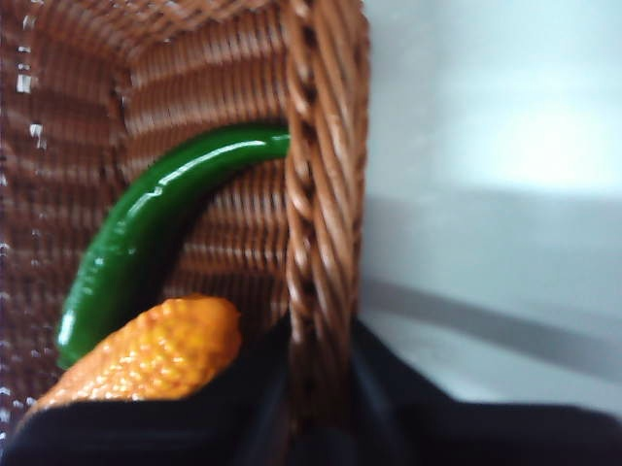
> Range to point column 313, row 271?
10.0 centimetres
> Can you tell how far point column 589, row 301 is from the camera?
12.7 centimetres
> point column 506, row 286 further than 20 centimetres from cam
Nope
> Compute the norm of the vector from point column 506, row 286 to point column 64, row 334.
16.7 centimetres
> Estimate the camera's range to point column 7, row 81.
20.2 centimetres
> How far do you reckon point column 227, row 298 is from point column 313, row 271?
9.5 centimetres
